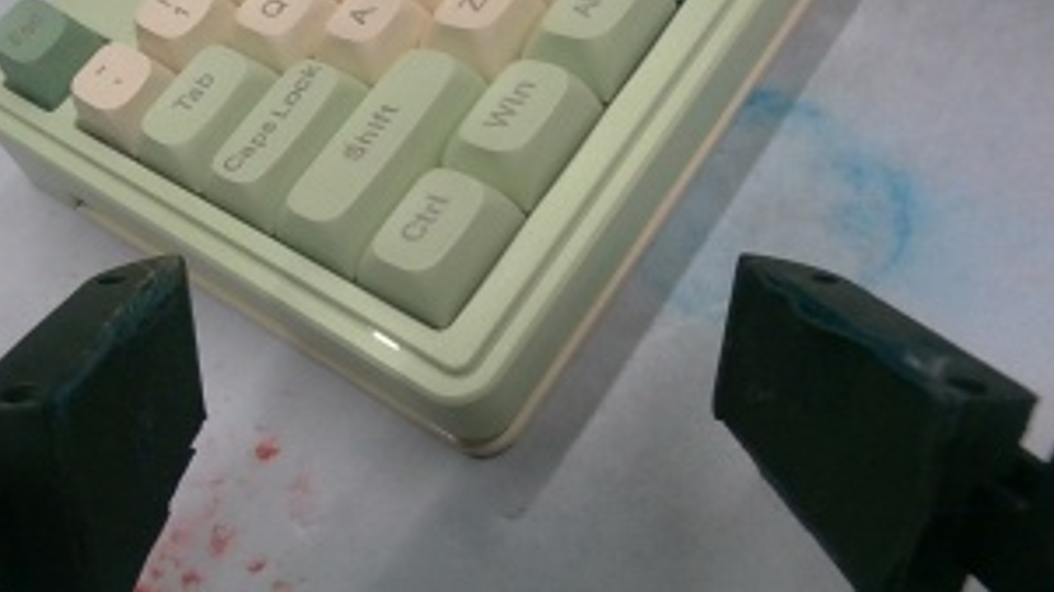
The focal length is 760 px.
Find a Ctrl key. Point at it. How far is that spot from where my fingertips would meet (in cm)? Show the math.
Where the fingertips would meet: at (454, 321), depth ≈ 10.8 cm
Ctrl key: at (432, 236), depth ≈ 11.3 cm
Forward = object depth - fingertip depth = 11.3 - 10.8 = 0.5 cm
Right of the fingertips ≈ -0.3 cm
Down from the fingertips ≈ -1.3 cm
Total distance = √(forward² + right² + down²) = √(0.5² + (-0.3)² + (-1.3)²) = 1.4 cm
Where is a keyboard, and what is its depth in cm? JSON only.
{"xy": [449, 369], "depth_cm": 11.2}
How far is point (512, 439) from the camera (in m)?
0.12
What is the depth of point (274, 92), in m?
0.14
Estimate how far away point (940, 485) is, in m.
0.07
